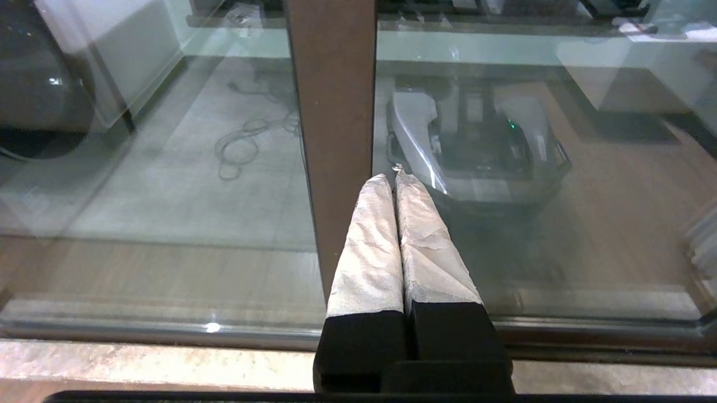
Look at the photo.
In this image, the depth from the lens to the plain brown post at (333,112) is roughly 15 inches.
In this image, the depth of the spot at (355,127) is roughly 15 inches.
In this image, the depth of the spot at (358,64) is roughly 13 inches.
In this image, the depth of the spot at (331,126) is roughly 15 inches.
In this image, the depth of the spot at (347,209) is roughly 19 inches.
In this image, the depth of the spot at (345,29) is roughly 12 inches.
